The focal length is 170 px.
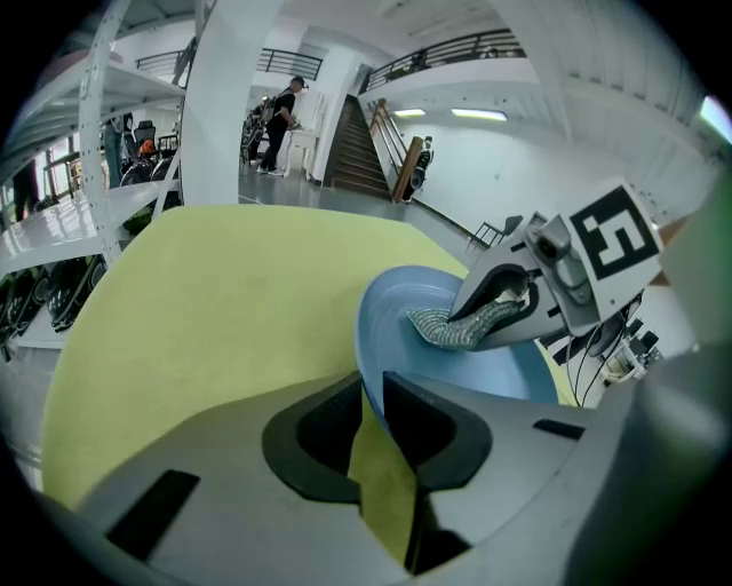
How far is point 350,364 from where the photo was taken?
0.476 ft

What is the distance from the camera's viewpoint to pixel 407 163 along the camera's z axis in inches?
101.90

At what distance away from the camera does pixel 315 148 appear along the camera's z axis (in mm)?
2272

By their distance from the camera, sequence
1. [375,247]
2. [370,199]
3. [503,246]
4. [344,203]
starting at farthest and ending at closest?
[370,199], [344,203], [375,247], [503,246]

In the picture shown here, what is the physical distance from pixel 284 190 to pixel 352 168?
1.58 metres

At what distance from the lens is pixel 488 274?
6.18 inches

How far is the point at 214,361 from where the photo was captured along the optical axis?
0.325 ft

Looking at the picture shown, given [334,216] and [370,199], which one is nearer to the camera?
[334,216]

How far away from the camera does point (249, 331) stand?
0.13 m

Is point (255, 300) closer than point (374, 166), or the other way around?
point (255, 300)

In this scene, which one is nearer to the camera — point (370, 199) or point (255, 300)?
point (255, 300)

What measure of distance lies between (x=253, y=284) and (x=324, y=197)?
2.19 metres

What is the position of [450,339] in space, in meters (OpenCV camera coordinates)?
(0.078, 0.048, 0.156)

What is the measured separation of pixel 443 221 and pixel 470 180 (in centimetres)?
105.1

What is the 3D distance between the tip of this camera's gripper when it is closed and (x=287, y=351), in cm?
8.0

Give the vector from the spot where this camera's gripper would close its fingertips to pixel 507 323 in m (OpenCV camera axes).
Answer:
(0.124, -0.021, 0.029)

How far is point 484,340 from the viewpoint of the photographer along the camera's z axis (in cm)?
15.0

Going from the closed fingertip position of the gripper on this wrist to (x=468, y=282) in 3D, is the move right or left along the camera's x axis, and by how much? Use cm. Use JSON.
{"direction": "right", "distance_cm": 9.9}

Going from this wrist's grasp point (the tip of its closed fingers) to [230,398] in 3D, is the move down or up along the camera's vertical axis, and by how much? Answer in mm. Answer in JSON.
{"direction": "down", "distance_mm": 22}

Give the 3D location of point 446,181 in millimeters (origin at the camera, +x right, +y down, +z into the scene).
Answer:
(1728, -2460, 3344)

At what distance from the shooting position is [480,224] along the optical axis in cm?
293.9

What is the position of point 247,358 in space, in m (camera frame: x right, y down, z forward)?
(-0.096, 0.054, 0.113)

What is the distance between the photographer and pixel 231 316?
0.13 meters

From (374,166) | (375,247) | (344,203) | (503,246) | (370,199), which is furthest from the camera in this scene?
(374,166)

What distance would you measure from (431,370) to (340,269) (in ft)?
0.55

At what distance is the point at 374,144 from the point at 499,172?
9.088 ft

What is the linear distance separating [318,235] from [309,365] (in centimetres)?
22.2
